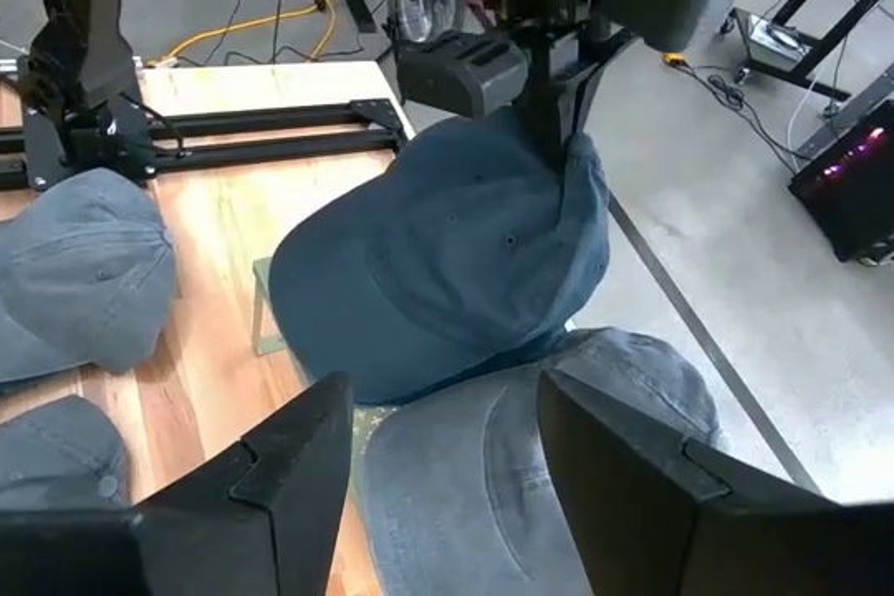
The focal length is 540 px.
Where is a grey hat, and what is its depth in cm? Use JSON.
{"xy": [25, 297], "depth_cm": 44.5}
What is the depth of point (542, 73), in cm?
27.1
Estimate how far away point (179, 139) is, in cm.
64.0
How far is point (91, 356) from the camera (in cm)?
47.5
